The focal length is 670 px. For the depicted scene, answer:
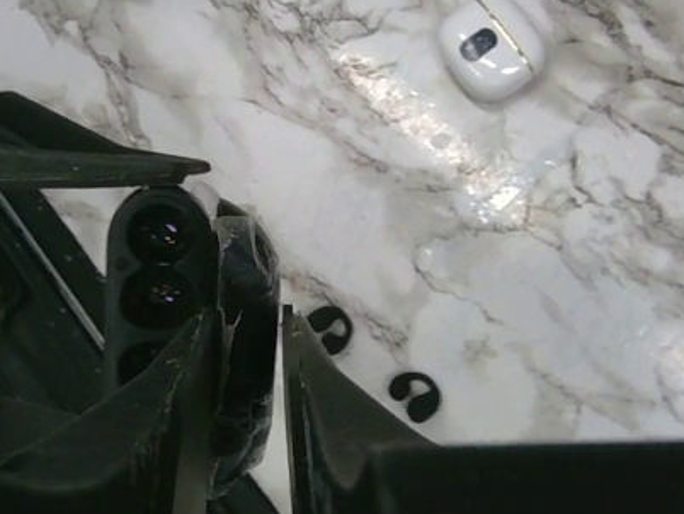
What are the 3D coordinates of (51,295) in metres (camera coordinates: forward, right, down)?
(0.423, -0.191, 0.025)

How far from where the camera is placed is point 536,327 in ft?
1.139

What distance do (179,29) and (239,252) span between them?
1.041 ft

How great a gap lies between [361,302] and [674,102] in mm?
185

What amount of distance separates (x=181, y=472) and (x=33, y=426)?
120mm

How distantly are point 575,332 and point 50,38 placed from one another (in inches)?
15.06

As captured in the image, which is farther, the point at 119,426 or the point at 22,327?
the point at 22,327

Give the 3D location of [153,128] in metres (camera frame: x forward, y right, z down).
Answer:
(0.414, -0.120, -0.082)

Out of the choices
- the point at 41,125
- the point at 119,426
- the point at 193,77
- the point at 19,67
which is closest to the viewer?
the point at 119,426

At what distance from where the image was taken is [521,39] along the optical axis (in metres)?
0.340

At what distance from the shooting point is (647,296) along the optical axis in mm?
336

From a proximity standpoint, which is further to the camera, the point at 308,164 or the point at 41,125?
the point at 308,164

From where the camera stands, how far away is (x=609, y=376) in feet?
1.105

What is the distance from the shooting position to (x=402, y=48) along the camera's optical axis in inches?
14.90

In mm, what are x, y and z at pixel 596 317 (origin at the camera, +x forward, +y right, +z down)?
(341, 124, 29)

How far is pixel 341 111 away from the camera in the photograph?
15.11 inches

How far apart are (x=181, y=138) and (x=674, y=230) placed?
0.907ft

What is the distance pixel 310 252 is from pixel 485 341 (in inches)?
4.17

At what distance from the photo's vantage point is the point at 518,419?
13.59 inches

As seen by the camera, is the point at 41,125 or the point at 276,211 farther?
the point at 276,211

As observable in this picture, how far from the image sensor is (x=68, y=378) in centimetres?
41.4

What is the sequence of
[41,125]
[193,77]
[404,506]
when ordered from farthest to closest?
[193,77], [41,125], [404,506]

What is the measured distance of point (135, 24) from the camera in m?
0.425
